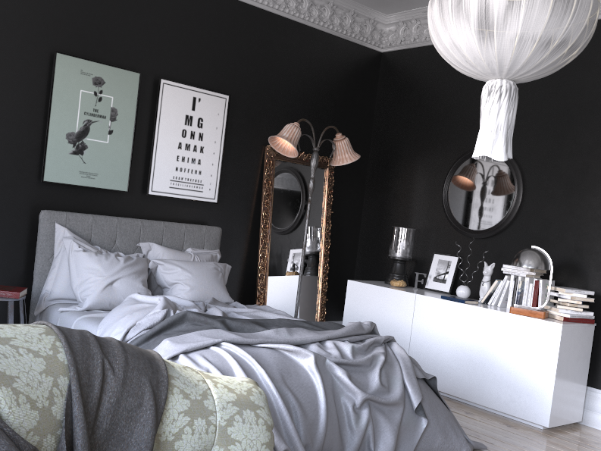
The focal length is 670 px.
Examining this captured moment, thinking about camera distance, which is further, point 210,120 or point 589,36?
point 210,120

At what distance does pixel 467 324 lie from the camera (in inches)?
238

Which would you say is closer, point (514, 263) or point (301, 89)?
point (514, 263)

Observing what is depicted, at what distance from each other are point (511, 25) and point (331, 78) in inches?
182

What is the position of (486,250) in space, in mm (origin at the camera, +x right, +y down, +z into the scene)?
(1841, 249, 6725)

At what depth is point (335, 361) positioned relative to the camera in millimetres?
4118

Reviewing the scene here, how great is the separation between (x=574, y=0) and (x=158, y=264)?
152 inches

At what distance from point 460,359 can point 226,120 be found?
3142mm

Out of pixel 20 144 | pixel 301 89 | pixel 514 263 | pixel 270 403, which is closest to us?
pixel 270 403

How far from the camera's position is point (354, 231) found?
797 cm

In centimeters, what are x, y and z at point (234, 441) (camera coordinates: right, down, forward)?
(-18, 60, 186)

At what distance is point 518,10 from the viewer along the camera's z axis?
9.67ft

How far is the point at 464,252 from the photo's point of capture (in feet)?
22.7

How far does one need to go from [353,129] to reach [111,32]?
10.1 feet

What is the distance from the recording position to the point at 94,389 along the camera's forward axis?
61.4 inches

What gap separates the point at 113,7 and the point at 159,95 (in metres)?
0.83

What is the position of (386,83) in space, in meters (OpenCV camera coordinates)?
(1.00, -1.65, 7.91)

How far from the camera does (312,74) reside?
24.1 feet

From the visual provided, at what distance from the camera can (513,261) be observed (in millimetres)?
5757

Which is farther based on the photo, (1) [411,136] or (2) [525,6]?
(1) [411,136]

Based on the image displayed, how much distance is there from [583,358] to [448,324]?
1.15m

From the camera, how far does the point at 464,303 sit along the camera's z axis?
612 centimetres

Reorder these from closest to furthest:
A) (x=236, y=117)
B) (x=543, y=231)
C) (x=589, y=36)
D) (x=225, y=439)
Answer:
1. (x=225, y=439)
2. (x=589, y=36)
3. (x=543, y=231)
4. (x=236, y=117)
